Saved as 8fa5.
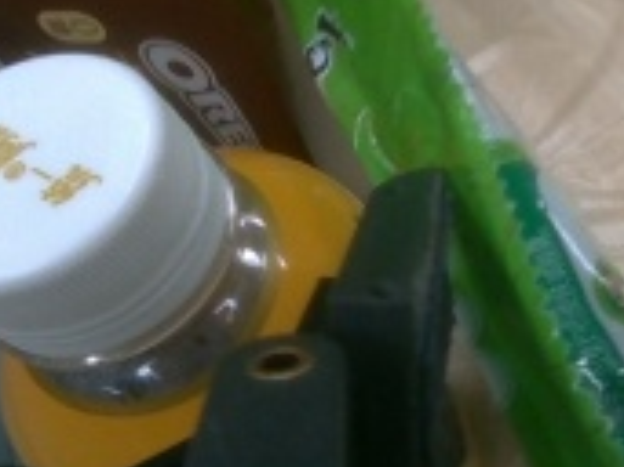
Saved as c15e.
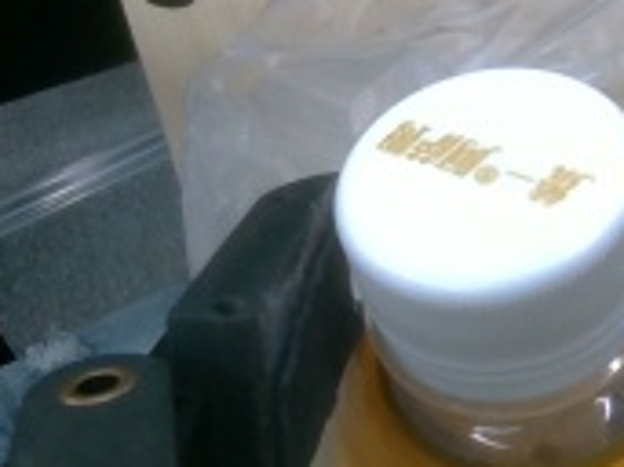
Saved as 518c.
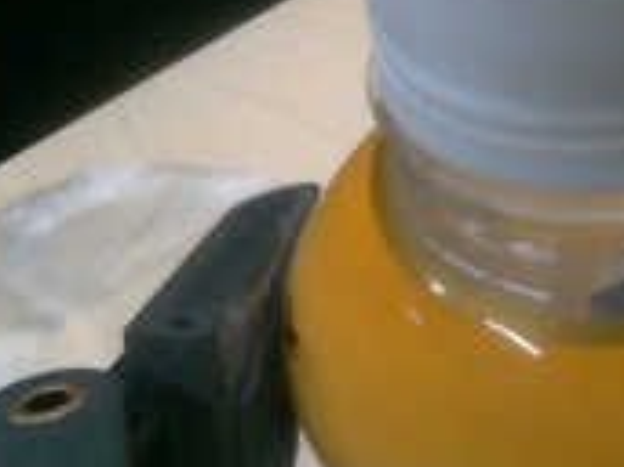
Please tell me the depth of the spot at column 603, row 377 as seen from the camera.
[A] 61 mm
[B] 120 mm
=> [A] 61 mm
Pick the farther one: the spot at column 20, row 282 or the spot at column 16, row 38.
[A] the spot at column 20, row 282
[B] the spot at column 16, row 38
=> [B] the spot at column 16, row 38
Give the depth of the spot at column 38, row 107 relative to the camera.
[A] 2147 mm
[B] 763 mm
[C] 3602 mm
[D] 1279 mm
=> [D] 1279 mm
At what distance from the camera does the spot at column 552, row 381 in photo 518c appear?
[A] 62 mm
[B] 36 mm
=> [A] 62 mm
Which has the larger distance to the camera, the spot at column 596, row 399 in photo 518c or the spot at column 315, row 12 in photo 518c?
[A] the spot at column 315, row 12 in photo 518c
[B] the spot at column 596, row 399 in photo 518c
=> [A] the spot at column 315, row 12 in photo 518c
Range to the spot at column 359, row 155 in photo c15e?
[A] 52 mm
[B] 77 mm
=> [B] 77 mm
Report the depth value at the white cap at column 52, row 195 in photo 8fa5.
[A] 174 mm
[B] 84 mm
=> [B] 84 mm
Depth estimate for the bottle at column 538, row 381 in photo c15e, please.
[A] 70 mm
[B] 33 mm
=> [A] 70 mm
